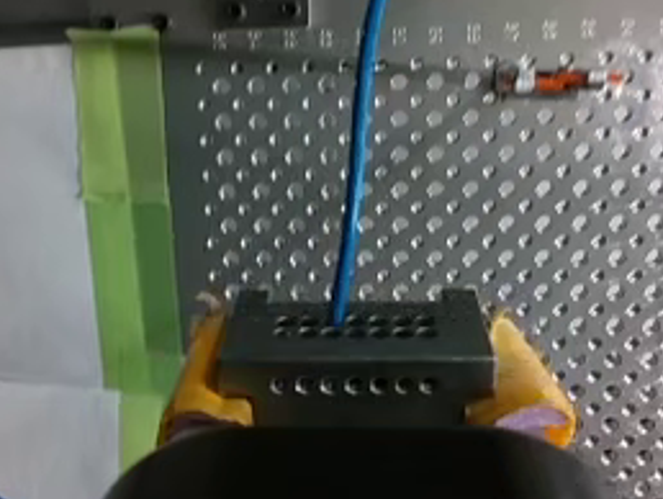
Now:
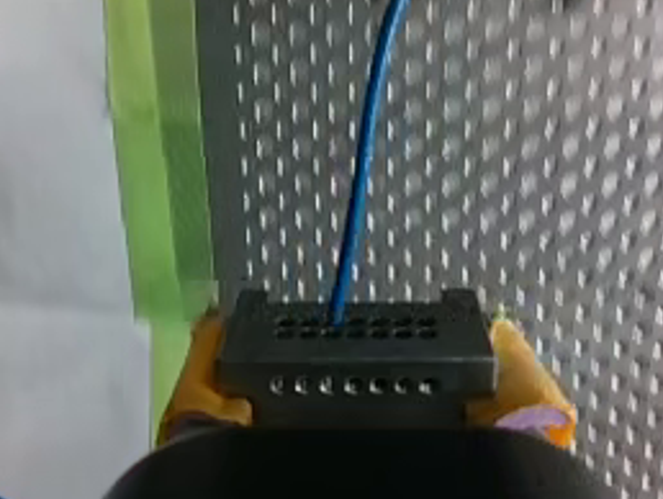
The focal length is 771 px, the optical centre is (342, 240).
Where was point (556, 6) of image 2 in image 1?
[488, 98]
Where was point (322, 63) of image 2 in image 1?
[281, 150]
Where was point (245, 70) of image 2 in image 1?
[209, 156]
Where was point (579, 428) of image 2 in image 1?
hidden
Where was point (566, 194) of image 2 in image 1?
[505, 264]
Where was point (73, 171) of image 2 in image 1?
[46, 250]
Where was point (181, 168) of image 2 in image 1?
[149, 246]
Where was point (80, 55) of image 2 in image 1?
[54, 143]
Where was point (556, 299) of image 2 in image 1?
hidden
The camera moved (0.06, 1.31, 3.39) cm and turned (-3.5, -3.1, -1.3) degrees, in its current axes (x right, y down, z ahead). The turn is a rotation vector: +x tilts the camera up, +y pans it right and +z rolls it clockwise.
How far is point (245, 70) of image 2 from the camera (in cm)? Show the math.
In image 1: (209, 156)
Lens distortion: small
With the camera's turn undone = (209, 156) rotated by (3.5, 3.1, 1.3) degrees = (253, 106)
Shift in y = 106 - 70 = 36 px
Pixels from centre = 106 - 240 = -134 px
Depth = (focal length · move down - pixels from centre · move ahead) / shift = (771 · 1.31 - (-134) · 3.39) / 36 = (1010.01 - (-454.26)) / 36 = 1464.27 / 36 = 40.7 cm
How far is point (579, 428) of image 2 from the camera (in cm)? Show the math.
In image 1: hidden, so can't triangulate
Depth ≈ 43.1 cm
